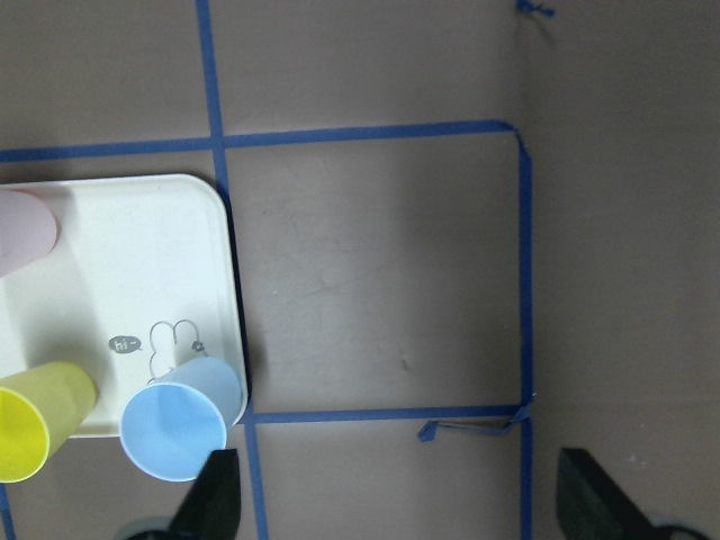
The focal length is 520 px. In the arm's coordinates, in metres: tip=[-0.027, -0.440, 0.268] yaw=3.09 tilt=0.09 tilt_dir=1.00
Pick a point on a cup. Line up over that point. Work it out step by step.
Cup: pixel (178, 419)
Spot straight below the gripper: (392, 282)
Gap right in the picture ≈ -0.170 m
Gap up in the picture ≈ -0.104 m
Picture right, in the arm's axes = (cos(yaw), sin(yaw)) = (cos(3.09), sin(3.09)) = (-0.999, 0.052)
Picture up, in the arm's axes = (-sin(yaw), cos(yaw)) = (-0.052, -0.999)
Move = gap right × picture right + gap up × picture up = -0.170 × (-0.999, 0.052) + (-0.104) × (-0.052, -0.999) = (0.175, 0.095) m
New position = tip + move = (-0.027, -0.440) + (0.175, 0.095) = (0.148, -0.345) m
Distance to move = √(0.175² + 0.095²) = 0.199 m
Lined up before the move (within 0.02 m)? 0.199 ≥ 0.02, so no
